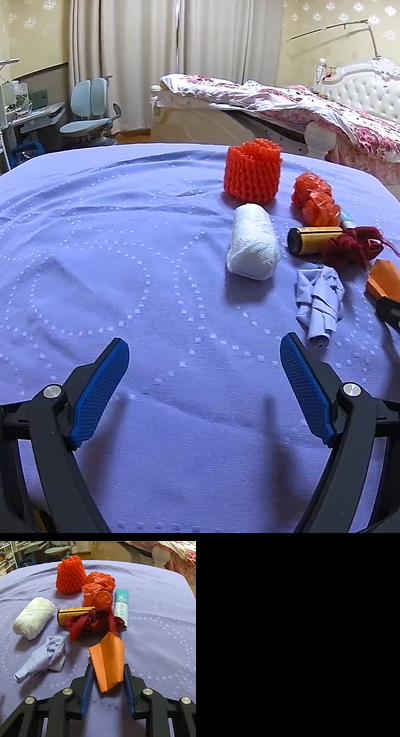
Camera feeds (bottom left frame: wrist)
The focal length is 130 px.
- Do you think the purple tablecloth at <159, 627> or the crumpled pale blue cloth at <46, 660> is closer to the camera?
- the crumpled pale blue cloth
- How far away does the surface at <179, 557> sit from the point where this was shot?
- 42.7 centimeters
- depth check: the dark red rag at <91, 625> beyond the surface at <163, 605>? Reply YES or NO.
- NO
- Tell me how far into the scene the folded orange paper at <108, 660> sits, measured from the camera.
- 11.5 centimeters
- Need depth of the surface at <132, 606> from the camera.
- 19.0 centimeters
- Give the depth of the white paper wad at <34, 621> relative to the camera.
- 14.8 centimeters
